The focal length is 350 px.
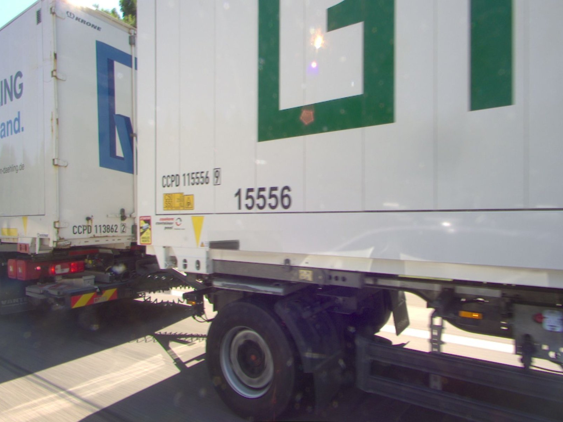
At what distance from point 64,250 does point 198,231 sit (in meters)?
2.18

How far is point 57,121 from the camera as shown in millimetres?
4036

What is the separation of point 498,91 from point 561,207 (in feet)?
1.99

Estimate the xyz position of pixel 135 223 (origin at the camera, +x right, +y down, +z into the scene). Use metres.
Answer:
(-1.76, 0.14, 4.22)

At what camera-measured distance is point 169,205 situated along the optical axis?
465 cm

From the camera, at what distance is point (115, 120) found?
13.3 ft

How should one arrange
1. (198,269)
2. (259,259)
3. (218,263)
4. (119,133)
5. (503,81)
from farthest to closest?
1. (198,269)
2. (119,133)
3. (218,263)
4. (259,259)
5. (503,81)

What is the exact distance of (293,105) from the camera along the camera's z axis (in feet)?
7.65

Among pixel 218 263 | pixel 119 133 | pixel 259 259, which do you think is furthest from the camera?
pixel 119 133

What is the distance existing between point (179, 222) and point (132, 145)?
1118 millimetres

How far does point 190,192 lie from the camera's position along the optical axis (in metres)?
2.85

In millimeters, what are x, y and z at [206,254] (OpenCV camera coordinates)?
(-593, 331, 2746)

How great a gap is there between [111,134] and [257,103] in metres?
2.30

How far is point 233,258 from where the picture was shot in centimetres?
257

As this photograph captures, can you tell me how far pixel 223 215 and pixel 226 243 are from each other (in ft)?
0.67

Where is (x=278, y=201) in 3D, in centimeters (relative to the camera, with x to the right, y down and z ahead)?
(-2, -6, 239)

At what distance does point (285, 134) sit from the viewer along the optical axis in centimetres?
236

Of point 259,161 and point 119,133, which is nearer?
point 259,161

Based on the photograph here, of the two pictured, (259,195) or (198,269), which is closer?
(259,195)

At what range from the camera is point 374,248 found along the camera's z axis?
201 centimetres

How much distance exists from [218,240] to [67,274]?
286cm

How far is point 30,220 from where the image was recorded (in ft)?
14.4

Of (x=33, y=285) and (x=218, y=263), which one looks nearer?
(x=218, y=263)
